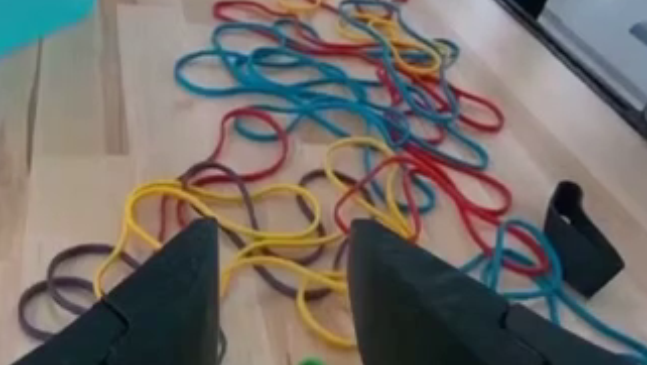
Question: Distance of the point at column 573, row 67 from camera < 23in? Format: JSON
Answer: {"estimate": true}

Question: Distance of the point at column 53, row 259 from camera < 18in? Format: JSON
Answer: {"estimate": true}

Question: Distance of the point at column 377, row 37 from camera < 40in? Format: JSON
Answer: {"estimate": true}

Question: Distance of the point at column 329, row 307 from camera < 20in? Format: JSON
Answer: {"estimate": true}

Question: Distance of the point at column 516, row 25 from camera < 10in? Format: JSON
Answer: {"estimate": false}

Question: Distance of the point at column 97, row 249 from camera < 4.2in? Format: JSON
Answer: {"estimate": false}

